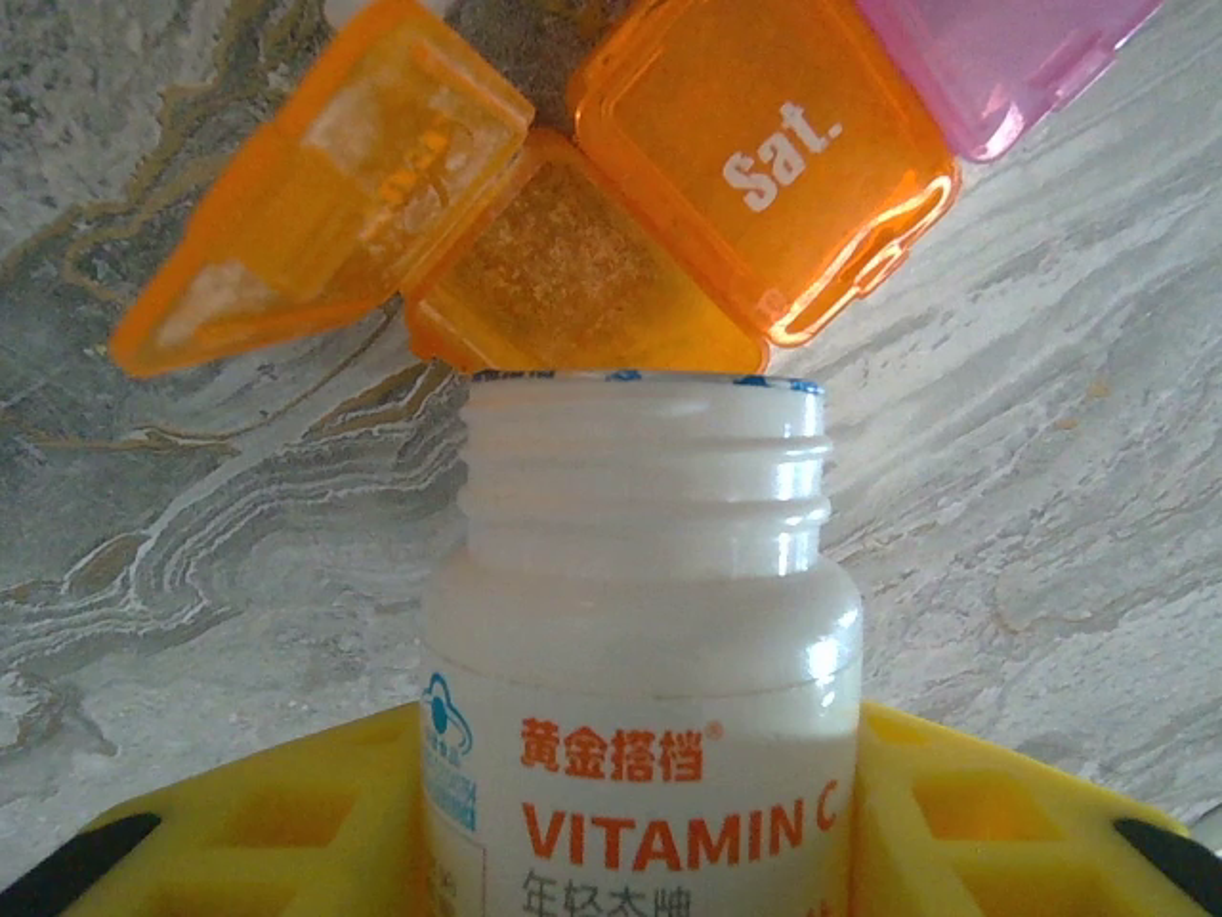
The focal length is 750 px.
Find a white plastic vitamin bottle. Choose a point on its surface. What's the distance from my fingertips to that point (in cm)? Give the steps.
Where the fingertips would meet: at (630, 741), depth ≈ 9.3 cm
White plastic vitamin bottle: at (642, 631), depth ≈ 6.4 cm
Ahead = object depth − fingertip depth = 6.4 − 9.3 = -2.9 cm
Right of the fingertips ≈ 0.1 cm
Down from the fingertips ≈ -2.0 cm
Total distance = √(ahead² + right² + down²) = √((-2.9)² + 0.1² + (-2.0)²) = 3.5 cm
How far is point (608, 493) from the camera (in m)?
0.066
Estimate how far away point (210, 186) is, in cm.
9.2
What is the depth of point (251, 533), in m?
0.117
